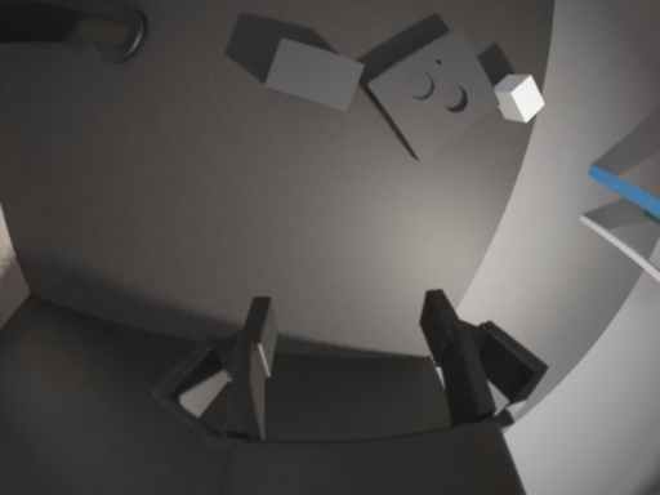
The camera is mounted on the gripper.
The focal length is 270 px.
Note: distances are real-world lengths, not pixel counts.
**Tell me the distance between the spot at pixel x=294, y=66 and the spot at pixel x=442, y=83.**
About 0.20 metres

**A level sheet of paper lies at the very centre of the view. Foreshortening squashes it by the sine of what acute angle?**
About 60°

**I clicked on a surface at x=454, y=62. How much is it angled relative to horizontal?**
About 0°

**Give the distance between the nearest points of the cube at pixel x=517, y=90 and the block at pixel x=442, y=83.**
About 0.01 metres

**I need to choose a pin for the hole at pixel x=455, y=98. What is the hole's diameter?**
About 0.04 metres

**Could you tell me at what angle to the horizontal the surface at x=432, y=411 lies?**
About 90°

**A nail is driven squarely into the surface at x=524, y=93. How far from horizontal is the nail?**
About 89°

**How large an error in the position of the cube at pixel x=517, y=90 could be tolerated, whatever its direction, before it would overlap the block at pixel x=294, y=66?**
About 0.22 metres

